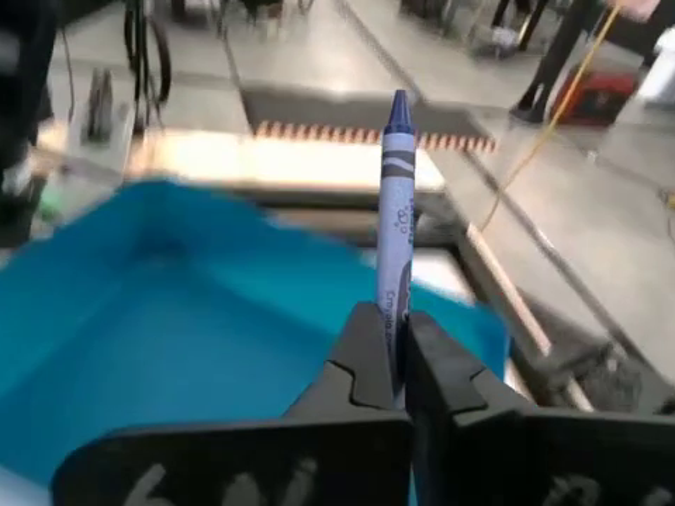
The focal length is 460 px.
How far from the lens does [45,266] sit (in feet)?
0.801

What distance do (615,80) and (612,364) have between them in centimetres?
306.1

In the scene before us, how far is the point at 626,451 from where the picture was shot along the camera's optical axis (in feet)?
0.117

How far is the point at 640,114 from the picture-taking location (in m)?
3.902

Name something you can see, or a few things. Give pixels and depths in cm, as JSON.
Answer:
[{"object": "teal bin", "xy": [165, 323], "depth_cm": 29.5}, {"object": "blue crayon", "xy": [395, 198], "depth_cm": 10.9}]

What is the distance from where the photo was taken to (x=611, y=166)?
9.439ft

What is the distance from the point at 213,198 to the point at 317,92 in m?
2.454

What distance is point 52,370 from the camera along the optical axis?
0.253 meters

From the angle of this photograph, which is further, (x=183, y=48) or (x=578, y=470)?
(x=183, y=48)

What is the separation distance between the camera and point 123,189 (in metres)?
0.280

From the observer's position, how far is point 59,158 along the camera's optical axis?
1.145 ft

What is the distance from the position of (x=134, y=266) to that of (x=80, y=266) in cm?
4.6

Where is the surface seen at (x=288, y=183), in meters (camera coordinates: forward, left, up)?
(0.422, 0.045, 0.064)

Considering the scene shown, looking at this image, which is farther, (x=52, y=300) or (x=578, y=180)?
(x=578, y=180)

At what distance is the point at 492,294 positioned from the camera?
0.367 metres

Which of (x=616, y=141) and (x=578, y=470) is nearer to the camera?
(x=578, y=470)

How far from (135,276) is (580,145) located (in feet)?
10.901

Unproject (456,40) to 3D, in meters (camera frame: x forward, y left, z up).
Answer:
(4.116, -1.084, 1.944)
